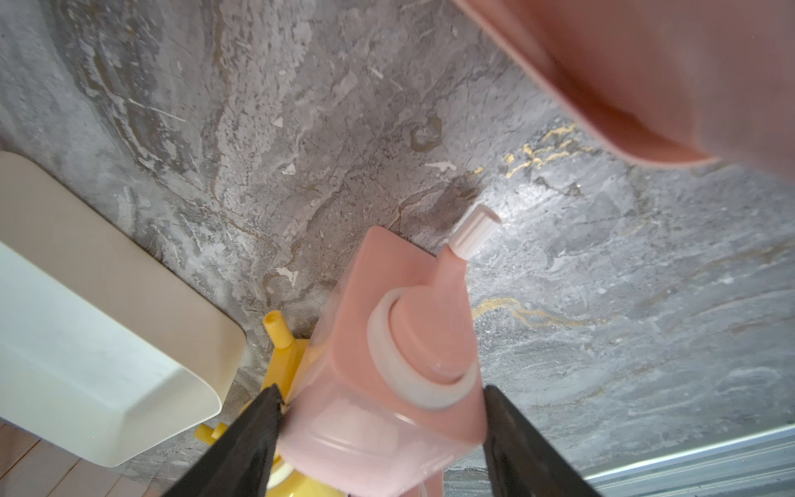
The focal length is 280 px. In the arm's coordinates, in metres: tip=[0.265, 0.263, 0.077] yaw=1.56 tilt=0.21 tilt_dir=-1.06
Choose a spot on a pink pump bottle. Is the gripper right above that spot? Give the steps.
Pink pump bottle: pixel (385, 416)
Going straight down, the gripper lands at: (383, 403)
Gap right in the image ≈ 0.003 m
Gap up in the image ≈ 0.017 m (measured in the arm's xy plane; from this camera angle, the point appears below the landing spot)
Image right, in the arm's axes = (cos(yaw), sin(yaw)) = (cos(1.56), sin(1.56)) = (0.011, 1.000)
Image up, in the arm's axes = (-sin(yaw), cos(yaw)) = (-1.000, 0.011)
Move = gap right × image right + gap up × image up = 0.003 × (0.011, 1.000) + 0.017 × (-1.000, 0.011) = (-0.017, 0.003) m
New position = tip + move = (0.265, 0.263) + (-0.017, 0.003) = (0.248, 0.266) m
Distance to move = √((-0.017)² + 0.003²) = 0.017 m
Lined up (within 0.02 m)? 0.017 < 0.02, so yes
